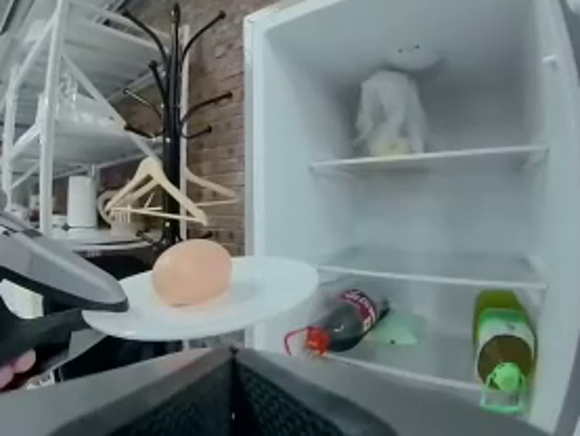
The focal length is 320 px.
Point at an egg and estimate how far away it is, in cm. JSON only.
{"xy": [191, 273], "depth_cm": 18.8}
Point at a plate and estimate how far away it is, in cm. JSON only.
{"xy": [250, 290], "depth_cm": 19.4}
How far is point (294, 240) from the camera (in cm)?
57.3
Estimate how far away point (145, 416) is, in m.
0.07
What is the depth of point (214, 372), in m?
0.09
